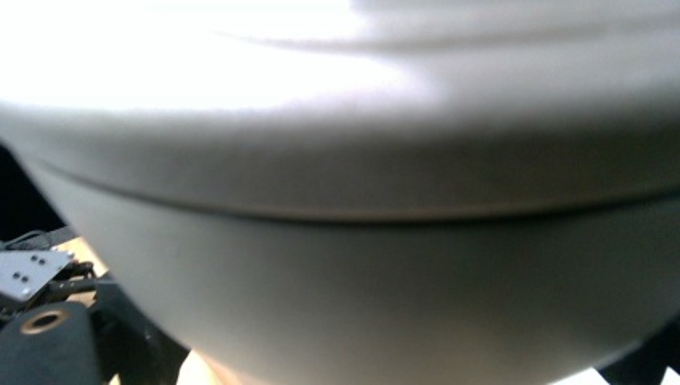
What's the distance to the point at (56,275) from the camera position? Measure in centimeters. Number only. 37.1
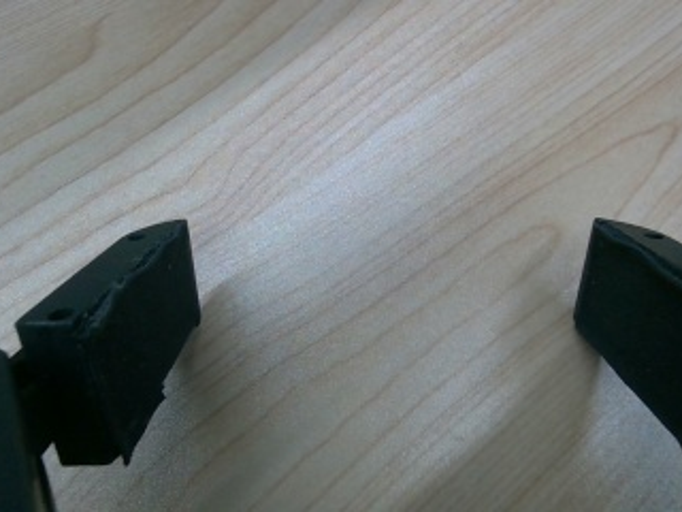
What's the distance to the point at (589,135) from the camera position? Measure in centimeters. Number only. 12.0
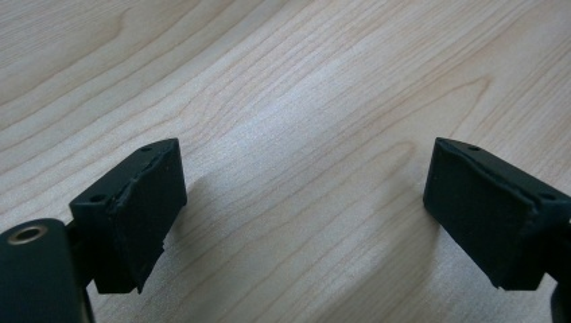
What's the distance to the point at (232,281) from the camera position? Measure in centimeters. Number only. 9.1
